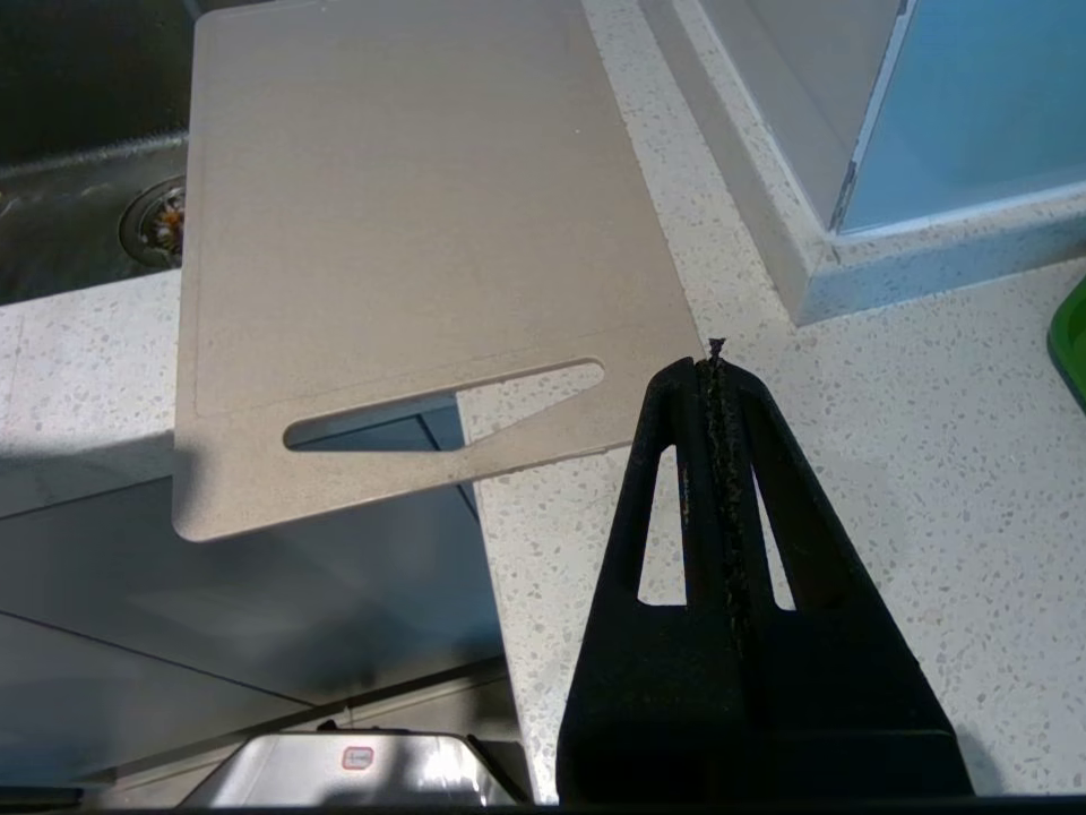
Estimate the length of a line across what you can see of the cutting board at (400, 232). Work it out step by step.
Real size ~ 24.8 cm
Opposite edges: (183, 282), (642, 178)
Apparent size = sqrt((642 - 183)**2 + (282 - 178)**2) = 471 px
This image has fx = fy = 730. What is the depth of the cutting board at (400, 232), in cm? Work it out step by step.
Distance = focal length * real size / apparent size = 730 * 24.8 / 471 = 38.4 cm
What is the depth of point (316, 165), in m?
0.411
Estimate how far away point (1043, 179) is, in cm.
33.6
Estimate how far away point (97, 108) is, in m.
0.687
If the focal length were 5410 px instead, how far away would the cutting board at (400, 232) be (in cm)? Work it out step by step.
Distance = focal length * real size / apparent size = 5410 * 24.8 / 471 = 284.9 cm
